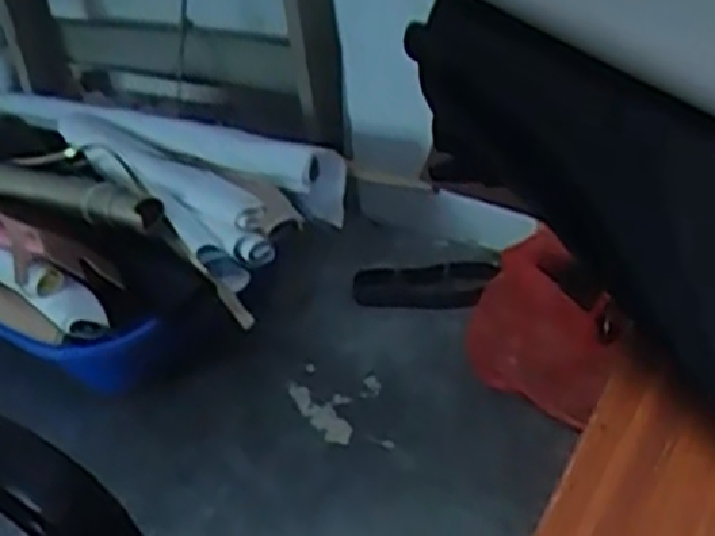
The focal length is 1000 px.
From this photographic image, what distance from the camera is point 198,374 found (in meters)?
1.317

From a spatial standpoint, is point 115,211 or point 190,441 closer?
point 190,441

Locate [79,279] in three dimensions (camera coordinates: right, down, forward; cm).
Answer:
(-36.8, 1.5, 132.3)

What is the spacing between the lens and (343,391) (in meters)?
1.442

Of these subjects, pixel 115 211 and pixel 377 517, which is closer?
pixel 377 517

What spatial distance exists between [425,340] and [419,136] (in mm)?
304

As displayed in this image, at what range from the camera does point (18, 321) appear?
1349mm

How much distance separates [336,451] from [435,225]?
504 millimetres

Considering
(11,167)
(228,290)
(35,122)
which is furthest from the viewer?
(35,122)

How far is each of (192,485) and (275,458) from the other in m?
0.114

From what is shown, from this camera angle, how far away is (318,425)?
55.68 inches

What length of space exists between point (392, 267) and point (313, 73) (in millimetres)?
387

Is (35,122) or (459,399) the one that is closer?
(459,399)

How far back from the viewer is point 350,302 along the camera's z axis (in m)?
1.578

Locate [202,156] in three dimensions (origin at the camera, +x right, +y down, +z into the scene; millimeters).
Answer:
(-247, -178, 1593)

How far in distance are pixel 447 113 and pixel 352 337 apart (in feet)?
3.636

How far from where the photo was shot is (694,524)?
293 millimetres

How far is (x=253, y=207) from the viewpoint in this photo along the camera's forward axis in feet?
4.717

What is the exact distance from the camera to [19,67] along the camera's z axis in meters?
2.224

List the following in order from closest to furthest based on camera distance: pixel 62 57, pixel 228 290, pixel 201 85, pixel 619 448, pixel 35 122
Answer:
pixel 619 448
pixel 228 290
pixel 35 122
pixel 201 85
pixel 62 57

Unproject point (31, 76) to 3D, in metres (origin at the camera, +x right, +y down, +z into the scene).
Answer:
(-0.723, -0.425, 2.218)

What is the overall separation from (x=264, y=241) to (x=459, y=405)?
355mm

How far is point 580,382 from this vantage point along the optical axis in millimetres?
1237
